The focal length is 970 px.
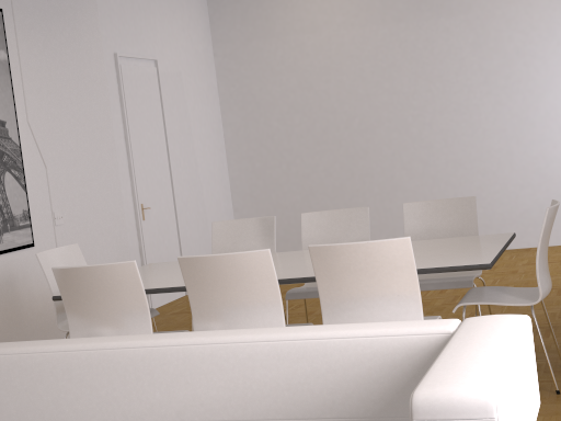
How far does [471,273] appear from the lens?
6109 millimetres

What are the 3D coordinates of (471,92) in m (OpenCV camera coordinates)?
(2.05, -1.27, 10.44)

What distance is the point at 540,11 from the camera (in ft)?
33.3

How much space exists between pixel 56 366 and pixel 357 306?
5.85ft

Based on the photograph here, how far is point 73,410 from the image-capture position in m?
2.96

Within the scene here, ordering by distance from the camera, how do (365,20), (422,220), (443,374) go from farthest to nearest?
1. (365,20)
2. (422,220)
3. (443,374)

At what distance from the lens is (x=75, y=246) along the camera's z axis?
622 centimetres

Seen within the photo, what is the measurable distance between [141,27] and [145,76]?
51cm

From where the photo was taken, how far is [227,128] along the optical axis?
1140 cm

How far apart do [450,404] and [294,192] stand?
9.27 metres

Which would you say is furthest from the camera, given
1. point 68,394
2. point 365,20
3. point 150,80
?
point 365,20

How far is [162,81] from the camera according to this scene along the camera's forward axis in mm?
10003

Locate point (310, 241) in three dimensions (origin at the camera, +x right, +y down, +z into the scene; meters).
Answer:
(0.20, 0.21, 6.52)

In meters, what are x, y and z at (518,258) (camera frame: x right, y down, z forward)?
(2.38, 0.47, 9.74)

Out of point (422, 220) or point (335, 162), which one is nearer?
point (422, 220)

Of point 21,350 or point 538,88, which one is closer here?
point 21,350

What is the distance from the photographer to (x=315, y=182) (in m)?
11.1

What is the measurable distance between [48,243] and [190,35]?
405 centimetres

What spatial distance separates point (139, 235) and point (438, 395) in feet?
24.2

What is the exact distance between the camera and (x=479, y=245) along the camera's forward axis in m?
5.33

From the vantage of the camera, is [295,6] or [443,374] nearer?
[443,374]

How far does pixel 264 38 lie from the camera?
36.5ft

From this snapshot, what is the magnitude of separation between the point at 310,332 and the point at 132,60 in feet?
23.1
